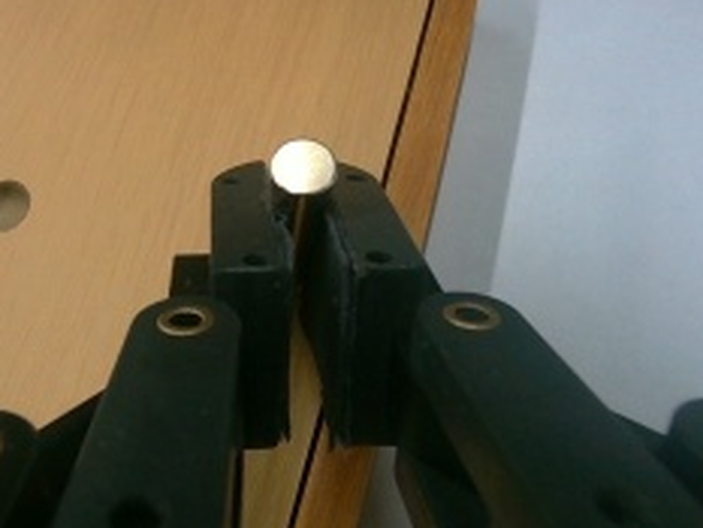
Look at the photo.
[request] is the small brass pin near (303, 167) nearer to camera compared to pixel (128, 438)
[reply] no
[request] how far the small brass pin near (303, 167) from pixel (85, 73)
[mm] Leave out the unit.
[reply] 65
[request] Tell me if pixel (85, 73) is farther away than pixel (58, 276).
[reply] yes
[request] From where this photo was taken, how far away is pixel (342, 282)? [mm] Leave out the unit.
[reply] 83
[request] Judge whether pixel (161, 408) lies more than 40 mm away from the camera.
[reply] yes
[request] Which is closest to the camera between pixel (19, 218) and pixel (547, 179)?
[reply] pixel (19, 218)
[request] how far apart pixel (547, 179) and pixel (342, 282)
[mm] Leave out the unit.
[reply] 69
